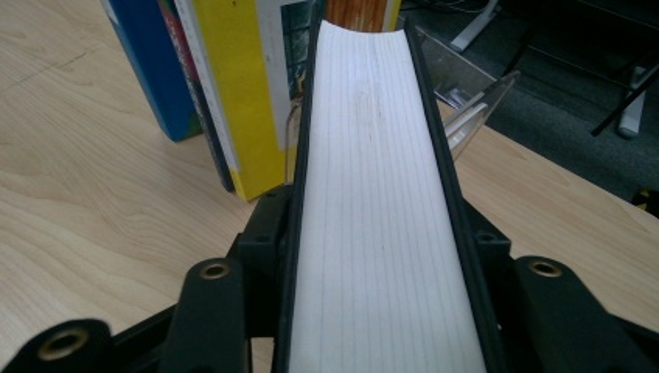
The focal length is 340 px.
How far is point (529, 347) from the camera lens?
60 mm

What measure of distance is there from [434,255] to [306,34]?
202 mm

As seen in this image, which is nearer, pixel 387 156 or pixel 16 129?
pixel 387 156

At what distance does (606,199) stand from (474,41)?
1.51 meters

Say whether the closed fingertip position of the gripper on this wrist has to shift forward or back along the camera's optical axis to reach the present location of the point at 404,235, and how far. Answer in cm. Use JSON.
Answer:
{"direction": "back", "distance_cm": 3.6}

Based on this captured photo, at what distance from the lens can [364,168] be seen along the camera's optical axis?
0.09m

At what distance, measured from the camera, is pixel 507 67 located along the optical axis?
1.54 meters

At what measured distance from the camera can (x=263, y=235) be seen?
0.248 ft

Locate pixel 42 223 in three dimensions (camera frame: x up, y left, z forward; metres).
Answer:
(-0.031, 0.240, 0.282)

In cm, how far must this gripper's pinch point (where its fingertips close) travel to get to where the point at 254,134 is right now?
16.9

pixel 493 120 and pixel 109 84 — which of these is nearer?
pixel 109 84

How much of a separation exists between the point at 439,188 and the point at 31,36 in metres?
0.52

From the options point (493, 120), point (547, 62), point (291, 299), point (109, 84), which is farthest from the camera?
point (547, 62)

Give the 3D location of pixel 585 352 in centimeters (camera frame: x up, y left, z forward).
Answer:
(-2.4, -3.8, 4.9)

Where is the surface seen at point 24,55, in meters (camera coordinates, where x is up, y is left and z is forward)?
(0.148, 0.344, 0.379)

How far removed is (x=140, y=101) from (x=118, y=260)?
17.9 cm

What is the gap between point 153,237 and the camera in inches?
11.24

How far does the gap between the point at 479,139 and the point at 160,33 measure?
1.102ft

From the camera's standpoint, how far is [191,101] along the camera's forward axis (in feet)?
1.05

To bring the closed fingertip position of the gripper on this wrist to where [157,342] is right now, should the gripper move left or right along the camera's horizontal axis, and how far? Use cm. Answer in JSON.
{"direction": "left", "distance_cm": 4.2}

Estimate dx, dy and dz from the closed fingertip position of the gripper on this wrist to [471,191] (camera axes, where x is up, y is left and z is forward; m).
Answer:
(0.001, -0.138, 0.235)

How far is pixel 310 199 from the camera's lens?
3.17 inches

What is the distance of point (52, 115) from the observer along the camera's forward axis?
34.0cm

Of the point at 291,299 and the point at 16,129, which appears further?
the point at 16,129

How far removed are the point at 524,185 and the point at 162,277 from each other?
362mm

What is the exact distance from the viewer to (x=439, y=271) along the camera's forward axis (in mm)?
72

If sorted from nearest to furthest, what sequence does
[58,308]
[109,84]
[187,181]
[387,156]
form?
[387,156] < [58,308] < [187,181] < [109,84]
